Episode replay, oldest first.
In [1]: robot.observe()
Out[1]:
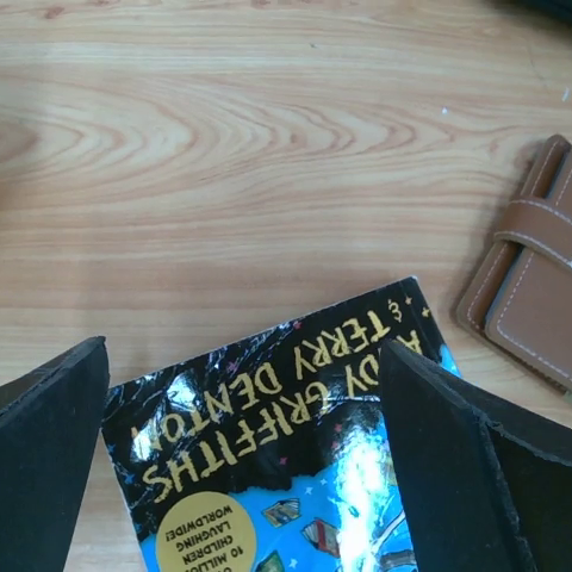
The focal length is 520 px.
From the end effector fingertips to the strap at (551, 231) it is 0.142 metres.
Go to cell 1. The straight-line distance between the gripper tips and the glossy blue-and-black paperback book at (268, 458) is 0.048 metres.
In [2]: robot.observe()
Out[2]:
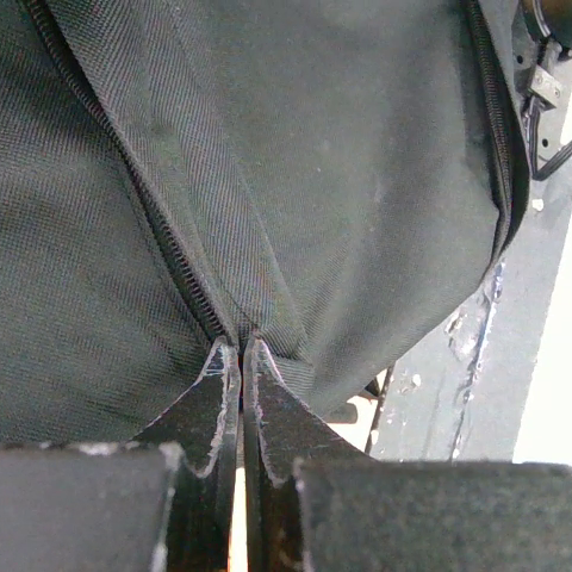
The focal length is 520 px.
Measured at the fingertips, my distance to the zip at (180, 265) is 0.035 metres.
